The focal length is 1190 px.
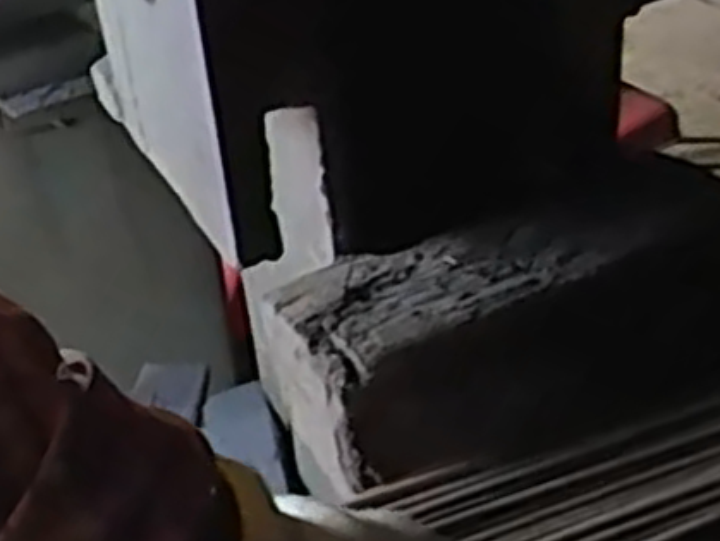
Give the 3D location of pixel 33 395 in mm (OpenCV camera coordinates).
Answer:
(-80, 31, 289)

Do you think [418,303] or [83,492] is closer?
[83,492]

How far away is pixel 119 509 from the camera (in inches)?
11.27

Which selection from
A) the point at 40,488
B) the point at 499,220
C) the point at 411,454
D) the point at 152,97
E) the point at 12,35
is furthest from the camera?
the point at 12,35

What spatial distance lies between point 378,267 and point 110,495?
0.901 feet

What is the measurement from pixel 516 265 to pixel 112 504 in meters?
0.296

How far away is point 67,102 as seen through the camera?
2.544ft

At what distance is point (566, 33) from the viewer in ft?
1.998

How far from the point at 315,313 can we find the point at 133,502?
0.773 ft

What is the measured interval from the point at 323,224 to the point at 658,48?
4.409ft

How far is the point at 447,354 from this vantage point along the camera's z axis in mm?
510

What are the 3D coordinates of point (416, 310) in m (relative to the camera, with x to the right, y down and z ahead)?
(0.024, 0.017, 0.512)

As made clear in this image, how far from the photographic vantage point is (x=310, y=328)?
0.511 meters

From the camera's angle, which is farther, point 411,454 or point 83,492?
point 411,454

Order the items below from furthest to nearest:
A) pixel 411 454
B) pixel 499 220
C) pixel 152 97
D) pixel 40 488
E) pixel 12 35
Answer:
pixel 12 35 > pixel 499 220 > pixel 411 454 > pixel 152 97 > pixel 40 488

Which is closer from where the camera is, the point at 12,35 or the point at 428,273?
the point at 428,273

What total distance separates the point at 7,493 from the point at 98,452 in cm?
2.5

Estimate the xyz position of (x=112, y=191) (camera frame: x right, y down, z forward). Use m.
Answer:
(-0.170, -0.054, 0.814)

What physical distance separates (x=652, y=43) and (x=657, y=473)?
138.1 centimetres

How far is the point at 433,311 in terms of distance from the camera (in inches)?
20.14

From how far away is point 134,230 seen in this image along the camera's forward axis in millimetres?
818

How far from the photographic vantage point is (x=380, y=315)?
513 millimetres
